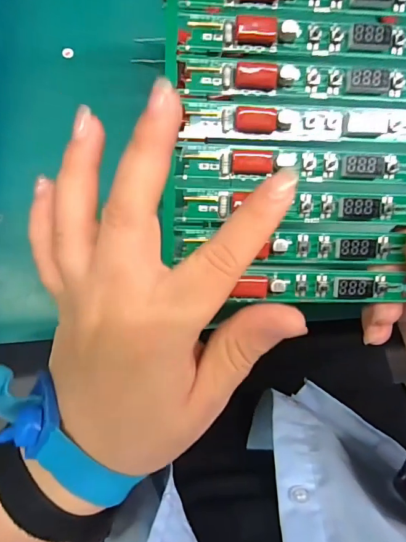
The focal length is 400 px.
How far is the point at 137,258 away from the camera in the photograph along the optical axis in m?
0.14

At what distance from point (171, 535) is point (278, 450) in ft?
0.30

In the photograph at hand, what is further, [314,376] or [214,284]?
[314,376]

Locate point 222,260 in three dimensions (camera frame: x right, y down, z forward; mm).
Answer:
(7, -4, 147)

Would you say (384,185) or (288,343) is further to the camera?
(288,343)

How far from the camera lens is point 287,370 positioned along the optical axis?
0.38m

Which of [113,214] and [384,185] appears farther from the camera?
[384,185]

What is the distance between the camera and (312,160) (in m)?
0.17

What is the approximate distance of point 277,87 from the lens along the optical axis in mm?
164

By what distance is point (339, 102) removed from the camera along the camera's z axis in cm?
16.6

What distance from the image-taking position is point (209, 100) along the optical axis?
0.535 ft

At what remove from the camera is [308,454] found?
0.25 m

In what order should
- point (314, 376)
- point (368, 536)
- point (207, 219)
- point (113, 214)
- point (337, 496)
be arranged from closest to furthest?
point (113, 214)
point (207, 219)
point (368, 536)
point (337, 496)
point (314, 376)

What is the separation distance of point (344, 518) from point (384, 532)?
19 mm

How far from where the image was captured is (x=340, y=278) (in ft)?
0.56

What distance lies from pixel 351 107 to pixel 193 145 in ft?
0.22

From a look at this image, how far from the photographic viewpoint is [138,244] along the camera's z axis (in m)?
0.14

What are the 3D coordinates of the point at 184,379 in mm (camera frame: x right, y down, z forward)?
(-7, 41, 150)

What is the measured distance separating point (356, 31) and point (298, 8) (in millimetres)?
25

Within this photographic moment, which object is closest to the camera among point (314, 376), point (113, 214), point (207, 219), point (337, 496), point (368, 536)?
point (113, 214)

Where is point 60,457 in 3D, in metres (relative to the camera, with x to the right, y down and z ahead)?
(-0.059, 0.077, 0.165)

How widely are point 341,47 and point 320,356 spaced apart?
27.2cm

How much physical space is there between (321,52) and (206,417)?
0.15 m
